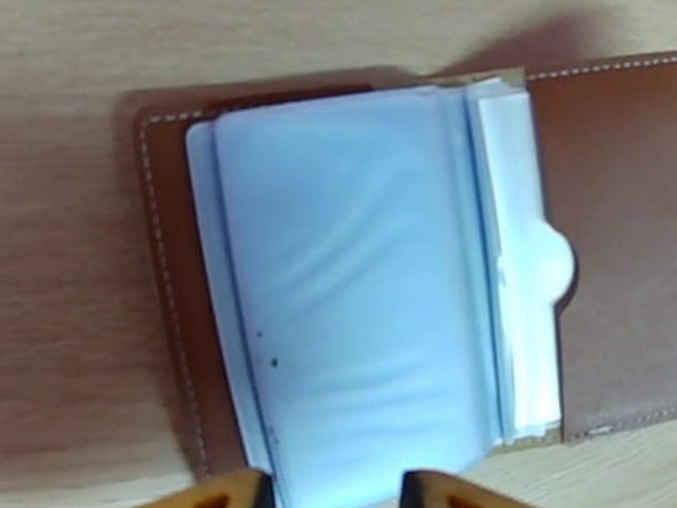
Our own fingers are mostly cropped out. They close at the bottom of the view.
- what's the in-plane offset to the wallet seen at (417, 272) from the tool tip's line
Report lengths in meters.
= 0.02 to the right and 0.00 up
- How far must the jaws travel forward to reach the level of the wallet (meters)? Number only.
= 0.06
